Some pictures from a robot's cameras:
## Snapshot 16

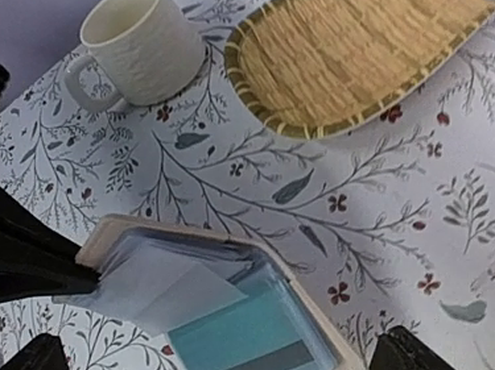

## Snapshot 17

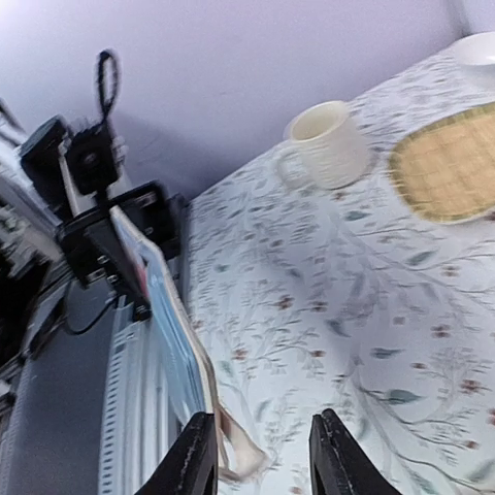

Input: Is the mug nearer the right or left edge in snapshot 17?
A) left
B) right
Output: B
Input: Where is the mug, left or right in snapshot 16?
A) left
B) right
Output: A
